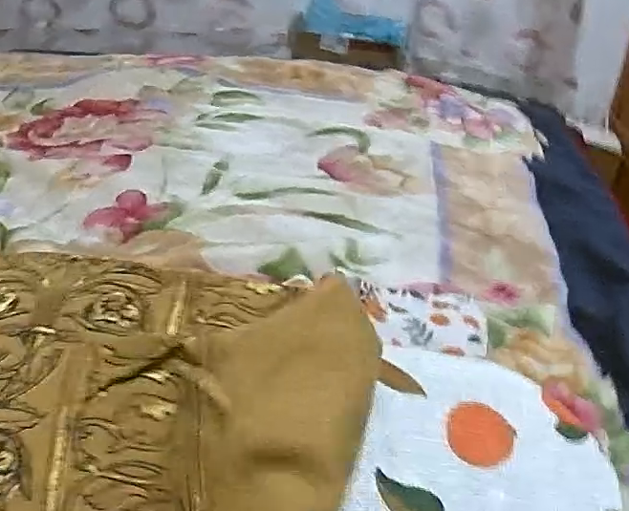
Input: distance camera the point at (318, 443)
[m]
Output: That's 0.135m.
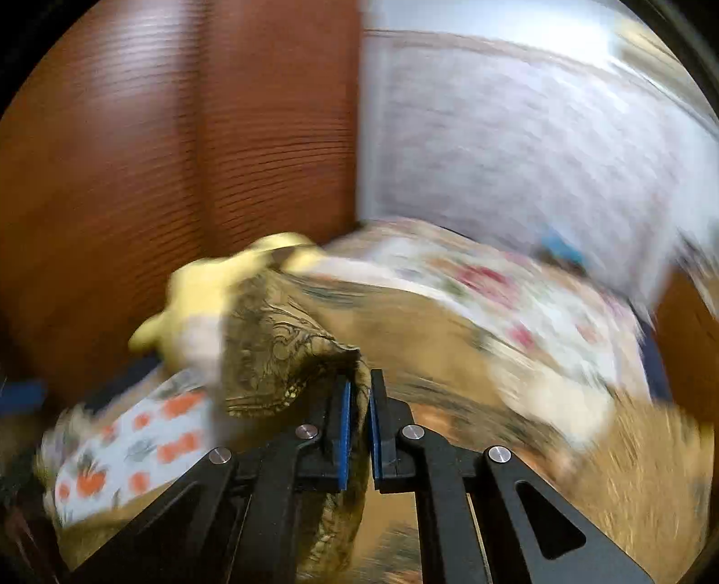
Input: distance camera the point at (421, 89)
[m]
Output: That's 1.565m.
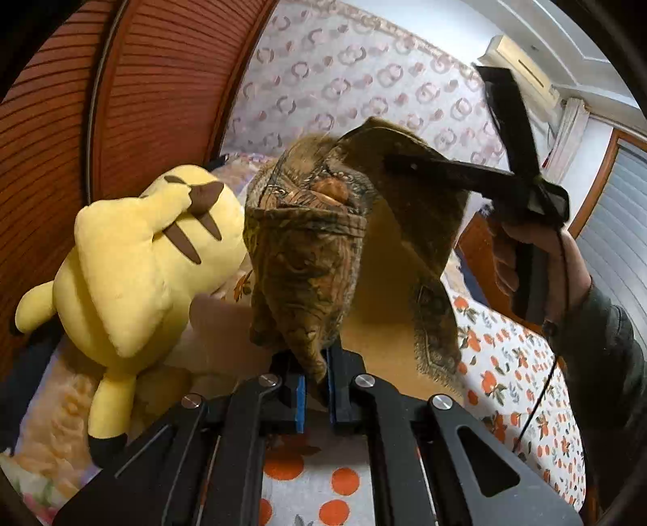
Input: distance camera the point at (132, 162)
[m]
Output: That's 0.458m.
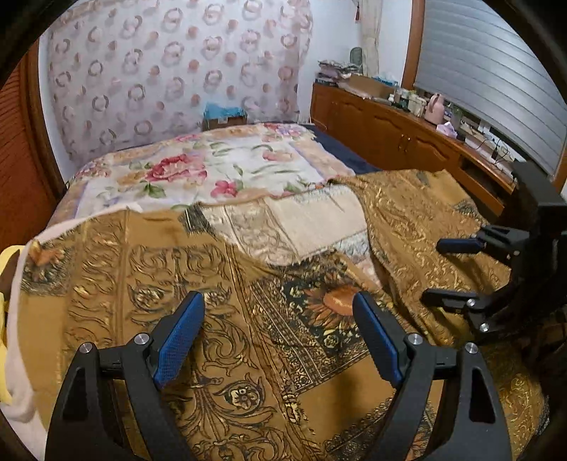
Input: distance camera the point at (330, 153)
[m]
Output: That's 0.972m.
